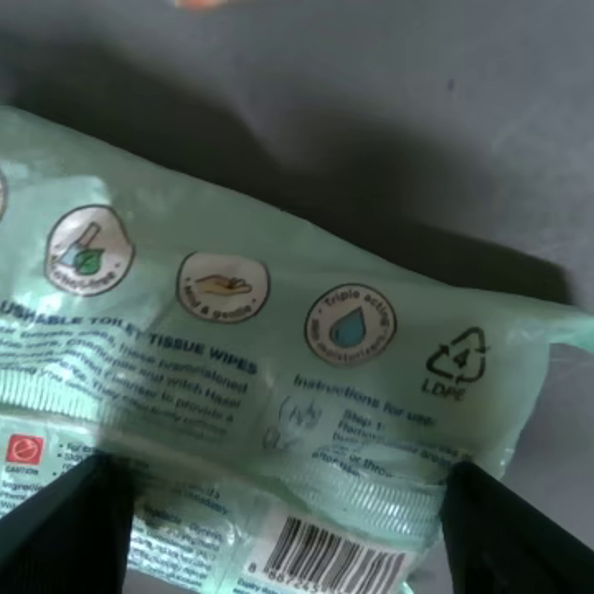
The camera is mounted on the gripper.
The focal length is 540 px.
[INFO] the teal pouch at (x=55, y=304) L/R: left
